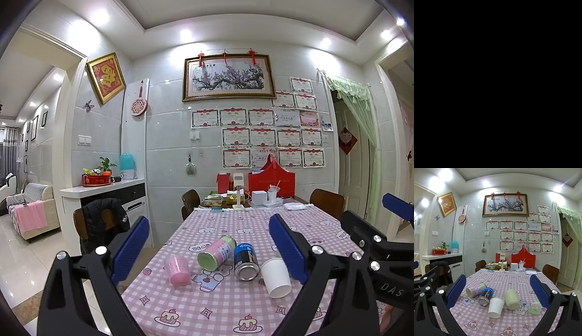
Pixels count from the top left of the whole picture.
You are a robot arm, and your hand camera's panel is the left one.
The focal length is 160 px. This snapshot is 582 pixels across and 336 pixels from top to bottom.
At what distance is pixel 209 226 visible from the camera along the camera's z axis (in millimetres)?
744

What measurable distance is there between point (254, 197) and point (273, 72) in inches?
52.86

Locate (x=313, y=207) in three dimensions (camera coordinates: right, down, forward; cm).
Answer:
(69.9, 22.8, 87.3)

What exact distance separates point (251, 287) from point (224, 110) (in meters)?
1.48

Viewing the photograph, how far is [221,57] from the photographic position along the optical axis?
4.699 feet

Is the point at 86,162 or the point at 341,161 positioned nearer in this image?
the point at 86,162

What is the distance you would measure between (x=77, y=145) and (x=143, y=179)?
802mm

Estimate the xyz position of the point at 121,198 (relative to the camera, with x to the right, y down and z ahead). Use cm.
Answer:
(-75.7, 22.1, 124.7)

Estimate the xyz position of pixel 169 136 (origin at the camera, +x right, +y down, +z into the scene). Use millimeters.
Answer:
(-393, -378, 1589)

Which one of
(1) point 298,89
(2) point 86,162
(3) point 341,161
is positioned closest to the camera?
(2) point 86,162

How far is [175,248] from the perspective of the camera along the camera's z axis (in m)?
0.53

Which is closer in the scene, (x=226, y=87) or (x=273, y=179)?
(x=273, y=179)

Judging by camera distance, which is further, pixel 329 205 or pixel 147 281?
pixel 329 205

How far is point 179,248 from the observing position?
53.0 cm

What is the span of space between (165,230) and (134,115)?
1.34 meters

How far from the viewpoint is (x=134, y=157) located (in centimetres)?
163.6

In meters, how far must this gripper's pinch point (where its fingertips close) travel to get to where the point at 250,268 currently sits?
0.30

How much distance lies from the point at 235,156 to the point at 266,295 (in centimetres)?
131.2

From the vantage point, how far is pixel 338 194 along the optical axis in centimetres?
82.6

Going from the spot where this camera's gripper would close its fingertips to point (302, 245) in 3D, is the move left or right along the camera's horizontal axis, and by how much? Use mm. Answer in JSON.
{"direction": "right", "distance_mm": 54}

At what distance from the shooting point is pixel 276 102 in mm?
1395

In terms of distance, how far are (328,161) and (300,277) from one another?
179.1 centimetres

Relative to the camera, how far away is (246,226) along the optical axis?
72.3 cm

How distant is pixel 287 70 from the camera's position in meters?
1.34

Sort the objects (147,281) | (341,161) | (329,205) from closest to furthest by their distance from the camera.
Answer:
(147,281) < (329,205) < (341,161)

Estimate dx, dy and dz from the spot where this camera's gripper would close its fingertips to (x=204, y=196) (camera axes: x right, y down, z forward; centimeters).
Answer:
(-3.5, 19.6, 143.7)

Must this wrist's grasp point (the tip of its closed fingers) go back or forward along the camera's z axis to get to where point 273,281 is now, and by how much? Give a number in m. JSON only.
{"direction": "forward", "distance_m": 0.138}
